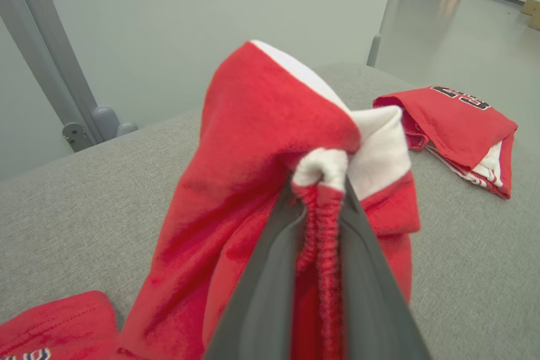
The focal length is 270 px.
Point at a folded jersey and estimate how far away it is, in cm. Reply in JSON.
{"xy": [453, 122], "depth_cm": 36.5}
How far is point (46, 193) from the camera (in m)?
0.253
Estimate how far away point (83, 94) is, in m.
0.513
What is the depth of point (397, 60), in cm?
167.3
